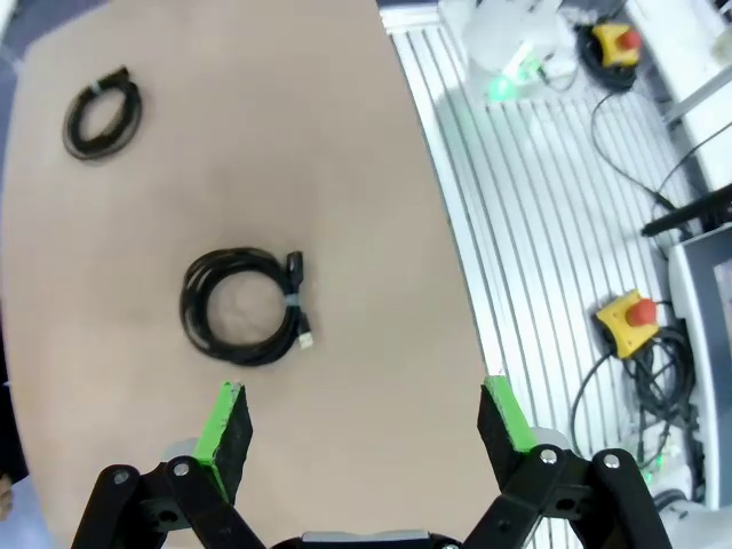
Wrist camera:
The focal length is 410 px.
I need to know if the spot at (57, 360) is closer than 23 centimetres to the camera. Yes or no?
No

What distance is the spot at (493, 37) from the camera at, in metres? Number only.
0.57

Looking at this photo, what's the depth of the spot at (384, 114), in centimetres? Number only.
46

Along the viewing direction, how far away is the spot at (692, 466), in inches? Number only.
21

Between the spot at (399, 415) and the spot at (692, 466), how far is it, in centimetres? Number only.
62

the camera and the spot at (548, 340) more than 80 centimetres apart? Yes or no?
No

